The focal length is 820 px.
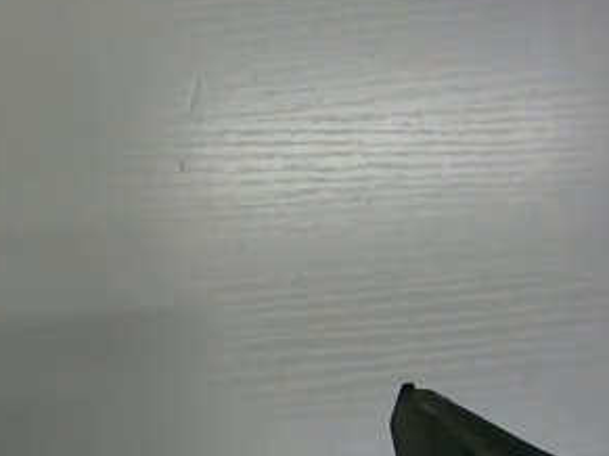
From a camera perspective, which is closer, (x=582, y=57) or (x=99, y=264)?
(x=99, y=264)

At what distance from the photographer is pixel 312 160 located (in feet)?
0.797

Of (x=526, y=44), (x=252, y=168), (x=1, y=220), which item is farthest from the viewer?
(x=526, y=44)

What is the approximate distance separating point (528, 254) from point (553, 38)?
0.064m

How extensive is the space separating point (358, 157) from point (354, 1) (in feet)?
0.144

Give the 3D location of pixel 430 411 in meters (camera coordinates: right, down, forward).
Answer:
(0.020, 0.029, 0.134)

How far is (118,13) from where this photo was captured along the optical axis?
22.3cm

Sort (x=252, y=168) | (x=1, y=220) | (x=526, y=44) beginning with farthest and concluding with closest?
(x=526, y=44)
(x=252, y=168)
(x=1, y=220)

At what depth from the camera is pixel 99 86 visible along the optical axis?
0.731 feet

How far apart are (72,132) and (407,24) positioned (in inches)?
3.97

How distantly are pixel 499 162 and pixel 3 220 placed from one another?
147 millimetres

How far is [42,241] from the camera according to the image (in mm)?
221

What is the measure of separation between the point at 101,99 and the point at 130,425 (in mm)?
94

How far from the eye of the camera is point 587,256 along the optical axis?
0.893 ft

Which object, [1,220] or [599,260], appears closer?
[1,220]

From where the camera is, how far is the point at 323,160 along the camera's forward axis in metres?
0.244

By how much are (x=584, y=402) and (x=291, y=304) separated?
10.5cm

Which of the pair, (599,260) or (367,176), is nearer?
(367,176)

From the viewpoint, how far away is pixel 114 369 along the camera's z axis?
229 millimetres

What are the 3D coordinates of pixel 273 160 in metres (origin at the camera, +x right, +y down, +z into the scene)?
(-0.010, -0.019, 0.239)

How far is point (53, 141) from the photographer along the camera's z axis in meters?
0.220

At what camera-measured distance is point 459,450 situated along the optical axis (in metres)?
0.117

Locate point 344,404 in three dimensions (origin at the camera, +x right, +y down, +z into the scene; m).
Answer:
(0.012, 0.054, 0.252)
